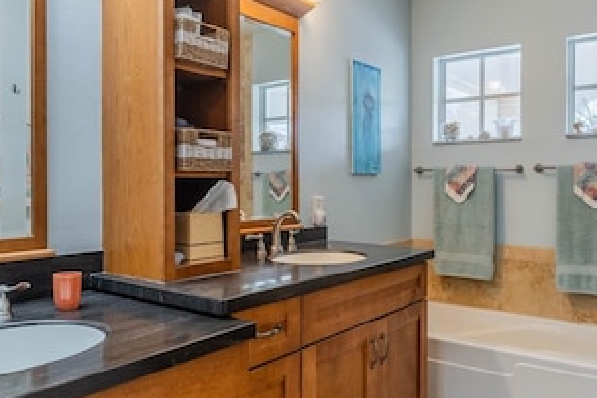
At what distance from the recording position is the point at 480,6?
3151mm

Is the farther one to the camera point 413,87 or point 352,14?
point 413,87

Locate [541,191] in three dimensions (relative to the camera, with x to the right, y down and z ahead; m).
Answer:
(1.39, -0.05, 2.97)

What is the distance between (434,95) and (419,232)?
0.90m

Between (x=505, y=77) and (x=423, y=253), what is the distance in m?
1.54

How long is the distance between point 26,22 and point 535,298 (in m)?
2.81

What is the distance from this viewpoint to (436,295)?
332 cm

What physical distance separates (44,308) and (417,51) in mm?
2760

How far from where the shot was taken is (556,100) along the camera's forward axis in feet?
9.53

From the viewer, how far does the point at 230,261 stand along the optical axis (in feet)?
5.82

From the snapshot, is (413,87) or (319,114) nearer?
(319,114)

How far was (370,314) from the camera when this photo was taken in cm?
190

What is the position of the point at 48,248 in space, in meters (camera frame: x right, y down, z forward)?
(-0.74, 0.14, 1.56)

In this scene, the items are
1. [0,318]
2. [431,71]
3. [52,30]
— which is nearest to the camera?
[0,318]

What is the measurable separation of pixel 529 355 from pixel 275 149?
4.75 feet

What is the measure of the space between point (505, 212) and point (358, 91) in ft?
3.73

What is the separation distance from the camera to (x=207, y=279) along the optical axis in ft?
5.36

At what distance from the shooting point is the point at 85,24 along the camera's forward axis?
1644 mm

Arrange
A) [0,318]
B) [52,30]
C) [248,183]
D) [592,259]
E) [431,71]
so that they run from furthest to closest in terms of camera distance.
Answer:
1. [431,71]
2. [592,259]
3. [248,183]
4. [52,30]
5. [0,318]

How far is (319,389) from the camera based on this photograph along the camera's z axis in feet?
5.48

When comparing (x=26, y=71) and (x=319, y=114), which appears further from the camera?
(x=319, y=114)

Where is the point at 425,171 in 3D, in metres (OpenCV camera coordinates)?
(0.82, -0.18, 3.37)

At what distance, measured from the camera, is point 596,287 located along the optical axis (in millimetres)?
2724
